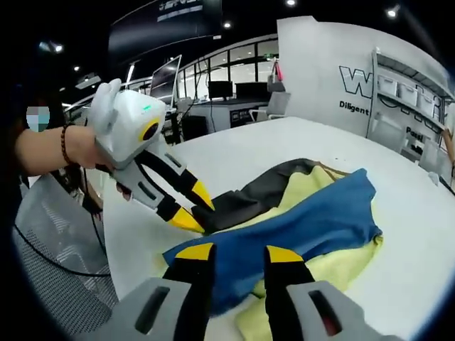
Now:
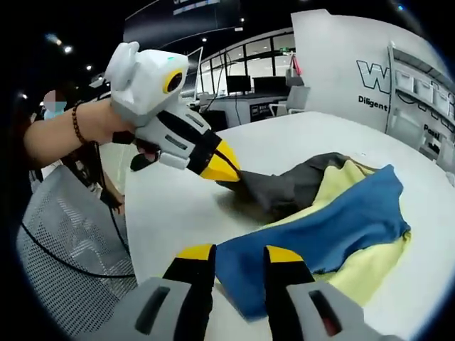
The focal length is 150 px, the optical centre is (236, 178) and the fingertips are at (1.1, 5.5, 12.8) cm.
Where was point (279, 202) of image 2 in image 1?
[240, 211]
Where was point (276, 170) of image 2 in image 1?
[243, 177]
